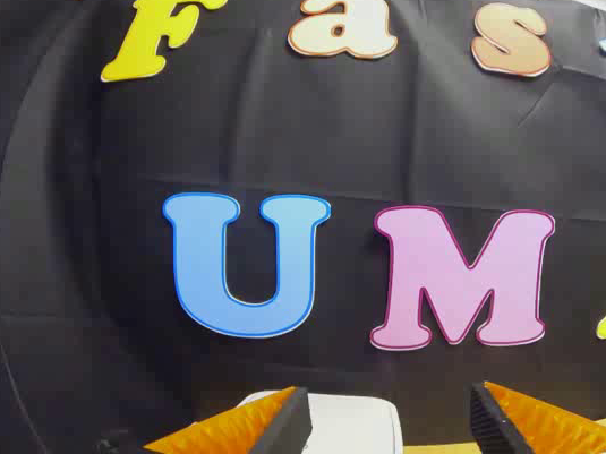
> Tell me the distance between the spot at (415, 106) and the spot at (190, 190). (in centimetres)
48.0 cm
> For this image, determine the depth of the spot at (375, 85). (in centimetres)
65.4 cm
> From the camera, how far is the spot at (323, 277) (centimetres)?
67.1 cm
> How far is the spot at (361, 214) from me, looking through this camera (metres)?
0.657 m
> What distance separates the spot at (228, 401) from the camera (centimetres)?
71.8 cm
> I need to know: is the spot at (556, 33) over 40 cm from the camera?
Yes
